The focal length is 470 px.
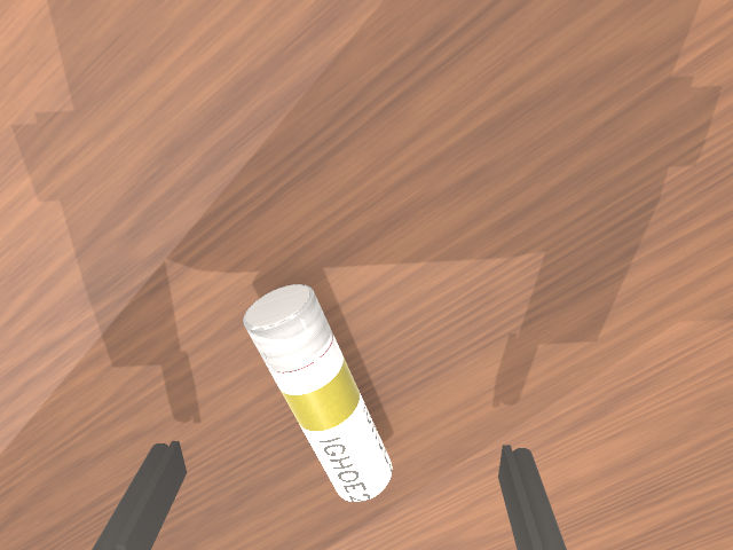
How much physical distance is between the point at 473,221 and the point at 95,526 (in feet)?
0.422

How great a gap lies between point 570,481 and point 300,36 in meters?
0.123

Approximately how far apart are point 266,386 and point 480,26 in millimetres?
83

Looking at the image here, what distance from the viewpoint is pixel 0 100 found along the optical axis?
0.078 metres

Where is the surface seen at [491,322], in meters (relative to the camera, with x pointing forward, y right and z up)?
(0.101, 0.027, -0.010)

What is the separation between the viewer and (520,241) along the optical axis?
92 mm

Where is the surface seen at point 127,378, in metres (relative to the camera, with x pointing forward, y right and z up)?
(0.105, -0.053, -0.023)

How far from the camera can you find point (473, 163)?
0.084 meters

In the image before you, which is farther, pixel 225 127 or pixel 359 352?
pixel 359 352

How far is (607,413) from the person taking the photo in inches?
4.48

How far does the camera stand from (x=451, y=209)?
0.088 m

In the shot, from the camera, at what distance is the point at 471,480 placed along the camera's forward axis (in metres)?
0.124

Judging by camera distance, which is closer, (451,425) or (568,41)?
(568,41)

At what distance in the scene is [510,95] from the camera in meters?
0.079

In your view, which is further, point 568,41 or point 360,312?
point 360,312

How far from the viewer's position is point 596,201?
0.088 meters

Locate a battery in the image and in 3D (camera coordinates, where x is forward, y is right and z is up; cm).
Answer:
(320, 390), at (9.0, -0.9, -2.2)

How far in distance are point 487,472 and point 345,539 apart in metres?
0.046
